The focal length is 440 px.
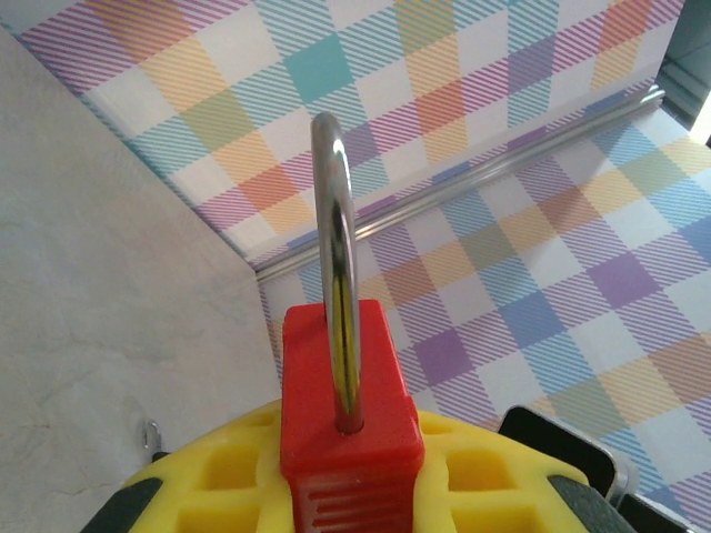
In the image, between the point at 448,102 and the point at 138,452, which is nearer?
the point at 138,452

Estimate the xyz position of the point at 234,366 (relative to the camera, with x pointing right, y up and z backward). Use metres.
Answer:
(-0.171, -0.149, -0.654)

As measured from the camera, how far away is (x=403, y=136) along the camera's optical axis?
0.823m

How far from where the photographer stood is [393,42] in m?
0.664

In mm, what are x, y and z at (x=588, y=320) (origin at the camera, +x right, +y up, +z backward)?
(425, -93, -770)

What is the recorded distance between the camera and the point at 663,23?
79.9cm

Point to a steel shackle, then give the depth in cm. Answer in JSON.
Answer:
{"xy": [333, 222], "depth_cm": 6.3}

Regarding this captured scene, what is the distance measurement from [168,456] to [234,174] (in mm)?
751

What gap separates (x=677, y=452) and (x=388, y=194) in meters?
0.669

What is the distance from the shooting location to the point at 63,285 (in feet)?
1.282

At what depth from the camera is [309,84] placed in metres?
0.678

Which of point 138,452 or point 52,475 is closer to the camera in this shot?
point 52,475

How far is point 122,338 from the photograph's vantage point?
0.437 meters

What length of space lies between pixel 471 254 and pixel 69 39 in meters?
0.743

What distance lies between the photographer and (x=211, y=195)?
0.793 meters

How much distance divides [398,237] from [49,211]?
68.3cm

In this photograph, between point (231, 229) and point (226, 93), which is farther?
point (231, 229)

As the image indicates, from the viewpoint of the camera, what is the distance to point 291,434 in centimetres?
7.1
